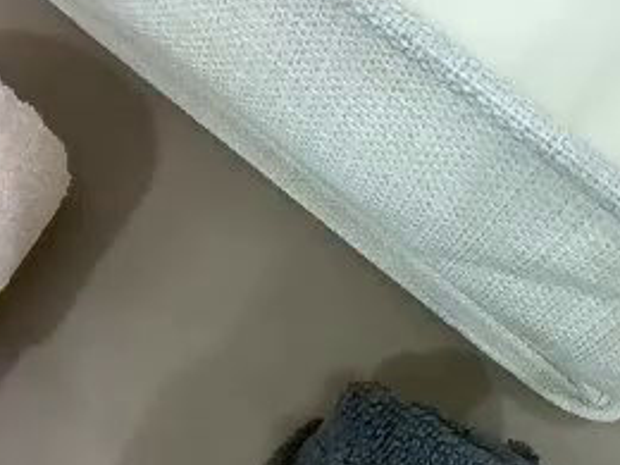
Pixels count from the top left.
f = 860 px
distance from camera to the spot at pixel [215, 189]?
24.9 cm

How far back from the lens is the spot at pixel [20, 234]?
20.8 cm

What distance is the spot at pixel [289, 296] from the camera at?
24.6 cm

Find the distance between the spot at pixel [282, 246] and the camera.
24.8 cm

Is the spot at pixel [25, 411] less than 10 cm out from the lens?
nope

